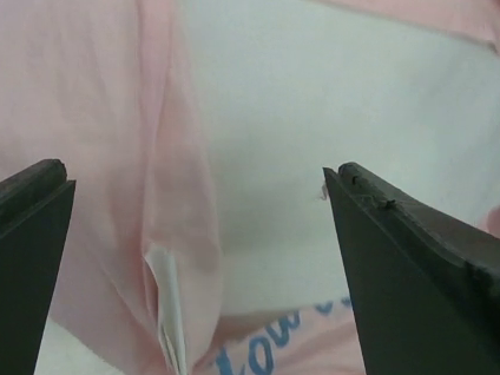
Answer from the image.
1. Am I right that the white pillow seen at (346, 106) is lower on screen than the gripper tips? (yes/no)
no
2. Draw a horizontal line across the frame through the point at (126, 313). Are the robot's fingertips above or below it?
above
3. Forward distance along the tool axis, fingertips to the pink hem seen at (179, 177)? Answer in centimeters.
3.0
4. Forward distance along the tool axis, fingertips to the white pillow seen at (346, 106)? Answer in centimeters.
6.0
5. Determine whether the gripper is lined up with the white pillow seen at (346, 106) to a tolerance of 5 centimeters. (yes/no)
no
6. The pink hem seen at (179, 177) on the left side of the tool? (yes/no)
yes
